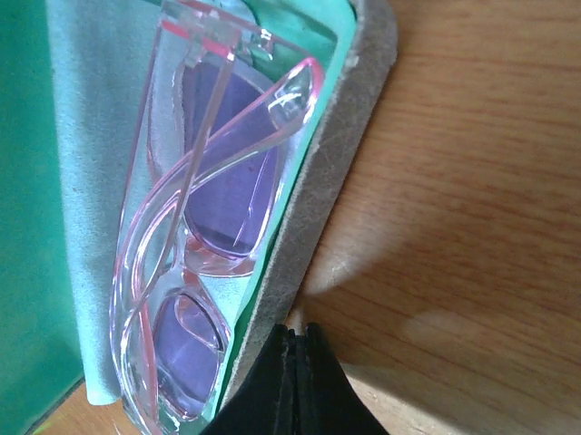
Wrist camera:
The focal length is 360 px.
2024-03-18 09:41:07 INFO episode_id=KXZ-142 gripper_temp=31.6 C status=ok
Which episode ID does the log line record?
KXZ-142
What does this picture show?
A pair of glasses with clear pinkish frames lies with a pale blue cloth in an open case lined in teal, on a wooden surface, with a dark gripper at the bottom edge.
How much distance lies between the sunglasses at (219, 200) and the blue-grey cloth at (101, 136), point to point? Use centimetres. Tell me briefly.
4.1 cm or so.
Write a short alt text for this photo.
Clear pink-tinted glasses in a teal-lined case on a wooden surface, seen from above a dark gripper.
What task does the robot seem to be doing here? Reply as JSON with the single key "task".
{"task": "handling a pair of glasses in an open case, perhaps picking them up or putting them away"}
Less than 20 cm from the camera: is that where the open grey case at (318, 208) is? (Y/N)
Y
